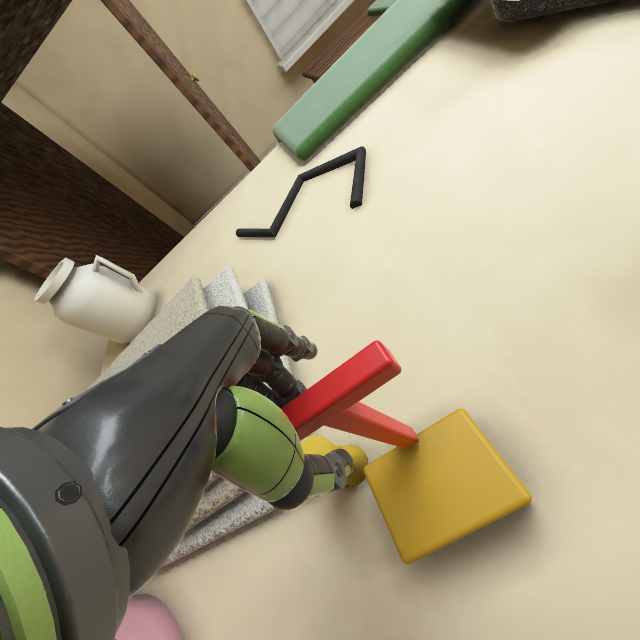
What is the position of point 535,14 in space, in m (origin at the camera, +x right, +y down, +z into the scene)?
(0.434, -0.615, 0.569)

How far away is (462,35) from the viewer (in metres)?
0.708

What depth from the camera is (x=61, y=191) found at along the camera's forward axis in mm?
1432

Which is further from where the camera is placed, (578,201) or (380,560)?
(578,201)

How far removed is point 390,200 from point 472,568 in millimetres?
577

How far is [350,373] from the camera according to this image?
6.22 inches

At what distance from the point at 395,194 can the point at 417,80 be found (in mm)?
401

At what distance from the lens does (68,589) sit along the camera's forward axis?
45 millimetres

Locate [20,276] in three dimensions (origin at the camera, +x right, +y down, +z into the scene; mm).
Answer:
(-1212, -176, 1143)

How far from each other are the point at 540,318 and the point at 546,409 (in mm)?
108

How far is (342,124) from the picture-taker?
0.824 m

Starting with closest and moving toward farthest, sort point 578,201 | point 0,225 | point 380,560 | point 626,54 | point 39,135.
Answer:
point 380,560, point 578,201, point 626,54, point 0,225, point 39,135

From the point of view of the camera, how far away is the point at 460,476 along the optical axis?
263 millimetres

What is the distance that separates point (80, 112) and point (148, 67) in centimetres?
63.5

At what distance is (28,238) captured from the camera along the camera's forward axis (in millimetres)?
1104

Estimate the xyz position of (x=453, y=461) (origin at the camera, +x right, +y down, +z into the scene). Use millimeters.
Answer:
(128, 136, 271)

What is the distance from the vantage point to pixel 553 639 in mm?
234

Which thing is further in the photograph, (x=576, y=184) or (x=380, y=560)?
(x=576, y=184)

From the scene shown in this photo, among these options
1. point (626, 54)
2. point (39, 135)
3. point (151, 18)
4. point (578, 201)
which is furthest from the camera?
point (151, 18)

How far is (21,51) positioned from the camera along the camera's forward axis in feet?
4.202

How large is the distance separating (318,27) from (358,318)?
9.195 ft

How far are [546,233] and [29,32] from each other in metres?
2.091

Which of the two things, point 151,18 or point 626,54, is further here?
point 151,18
